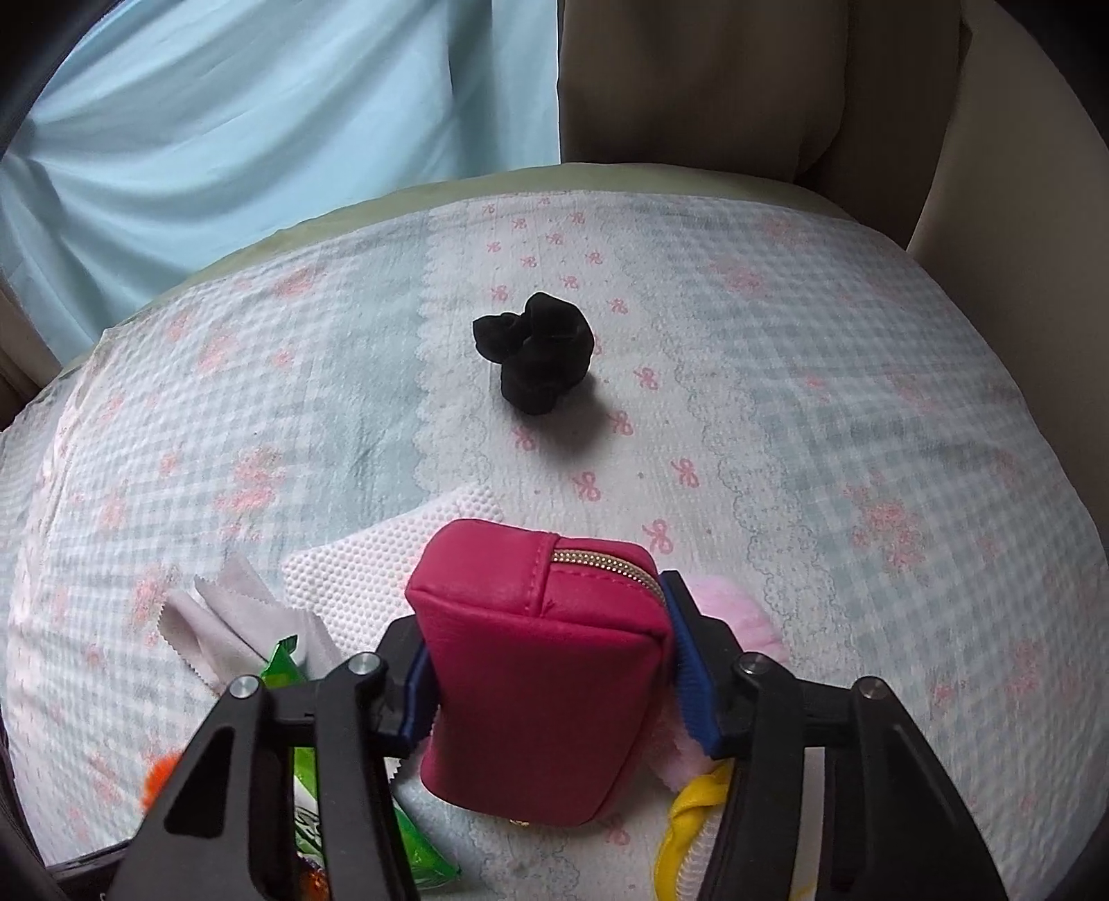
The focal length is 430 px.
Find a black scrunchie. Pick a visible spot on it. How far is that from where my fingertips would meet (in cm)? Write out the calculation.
Where the fingertips would meet: at (559, 591), depth ≈ 12.9 cm
Black scrunchie: at (537, 361), depth ≈ 18.7 cm
Ahead = object depth - fingertip depth = 18.7 - 12.9 = 5.8 cm
Right of the fingertips ≈ -0.9 cm
Down from the fingertips ≈ -8.7 cm
Distance = √(ahead² + right² + down²) = √(5.8² + (-0.9)² + (-8.7)²) = 10.5 cm
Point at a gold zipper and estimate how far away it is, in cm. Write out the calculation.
Position in the image: (610, 564)
Edge pixels: (554, 550), (659, 585)
Apparent size = √((659 - 554)² + (585 - 550)²) = 111 px
True size ≈ 2.7 cm
Depth = focal length × true size / apparent size = 430 × 2.7 / 111 = 10.5 cm
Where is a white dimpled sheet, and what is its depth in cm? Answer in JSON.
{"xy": [367, 576], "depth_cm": 17.1}
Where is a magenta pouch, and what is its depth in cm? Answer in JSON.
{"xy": [540, 666], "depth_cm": 8.5}
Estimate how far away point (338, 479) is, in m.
0.201
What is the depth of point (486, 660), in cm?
8.5
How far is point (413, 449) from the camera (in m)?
0.208
